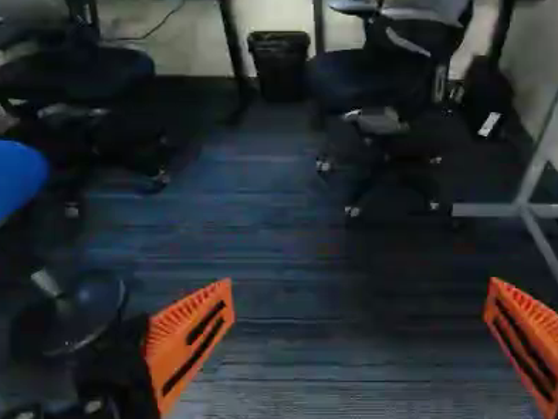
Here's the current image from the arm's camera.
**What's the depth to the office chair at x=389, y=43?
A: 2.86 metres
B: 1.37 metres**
B: 1.37 metres

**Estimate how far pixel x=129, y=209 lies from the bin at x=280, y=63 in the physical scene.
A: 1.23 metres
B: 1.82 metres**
A: 1.23 metres

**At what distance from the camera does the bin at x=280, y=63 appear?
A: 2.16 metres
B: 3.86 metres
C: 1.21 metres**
A: 2.16 metres

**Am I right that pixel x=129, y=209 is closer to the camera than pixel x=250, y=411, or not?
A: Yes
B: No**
B: No

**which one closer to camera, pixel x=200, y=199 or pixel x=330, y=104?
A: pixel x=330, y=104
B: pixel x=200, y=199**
A: pixel x=330, y=104

